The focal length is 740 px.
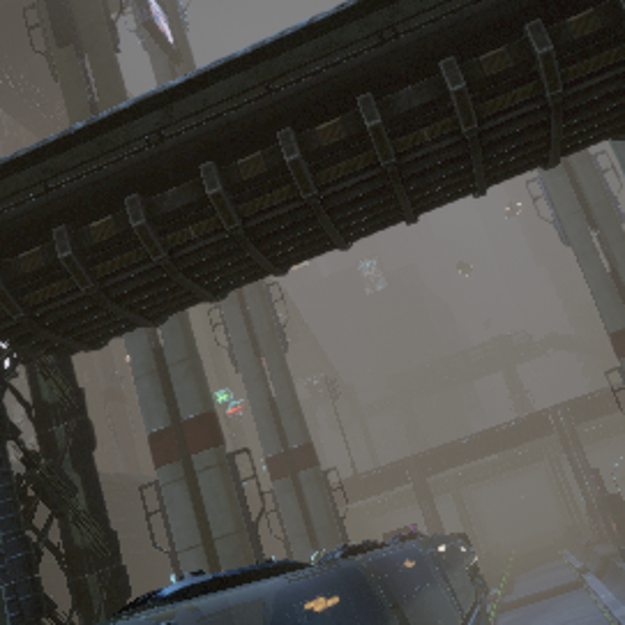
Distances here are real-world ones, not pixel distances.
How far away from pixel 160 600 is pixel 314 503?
23379mm

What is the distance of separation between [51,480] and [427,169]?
27.8ft

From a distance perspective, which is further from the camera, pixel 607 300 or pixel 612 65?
pixel 607 300

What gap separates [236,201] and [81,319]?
3674mm

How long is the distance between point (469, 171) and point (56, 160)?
6.72 m

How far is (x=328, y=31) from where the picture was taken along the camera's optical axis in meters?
11.4

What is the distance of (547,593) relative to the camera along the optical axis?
48181mm

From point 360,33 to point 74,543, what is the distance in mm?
10556

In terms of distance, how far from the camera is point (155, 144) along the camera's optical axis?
1273cm

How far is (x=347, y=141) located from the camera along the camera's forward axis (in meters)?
11.7

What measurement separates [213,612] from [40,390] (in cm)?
894

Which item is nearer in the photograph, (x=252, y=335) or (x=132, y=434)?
(x=252, y=335)

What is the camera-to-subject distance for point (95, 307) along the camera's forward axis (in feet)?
43.6

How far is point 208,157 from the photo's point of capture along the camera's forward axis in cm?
1213

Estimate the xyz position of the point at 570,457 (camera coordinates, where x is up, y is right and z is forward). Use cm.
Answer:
(-1252, 2213, 6072)

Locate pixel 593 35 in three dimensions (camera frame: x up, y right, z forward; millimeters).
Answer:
(4015, 4167, 10956)

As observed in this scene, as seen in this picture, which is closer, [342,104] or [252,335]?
[342,104]

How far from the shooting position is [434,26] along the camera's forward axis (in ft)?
37.1

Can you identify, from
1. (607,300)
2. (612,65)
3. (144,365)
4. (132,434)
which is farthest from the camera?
(132,434)

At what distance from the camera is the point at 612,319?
2942cm

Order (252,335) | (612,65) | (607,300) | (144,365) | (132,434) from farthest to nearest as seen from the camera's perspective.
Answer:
(132,434) → (252,335) → (607,300) → (144,365) → (612,65)

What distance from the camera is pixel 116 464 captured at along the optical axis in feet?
205

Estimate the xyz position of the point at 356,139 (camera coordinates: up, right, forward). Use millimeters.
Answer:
(2633, 725, 11698)
